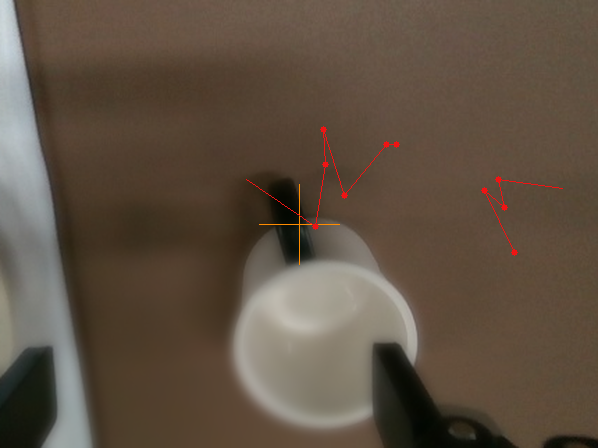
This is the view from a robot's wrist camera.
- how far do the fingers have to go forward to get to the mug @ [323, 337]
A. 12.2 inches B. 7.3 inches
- B.
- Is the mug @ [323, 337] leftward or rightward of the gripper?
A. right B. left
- A.
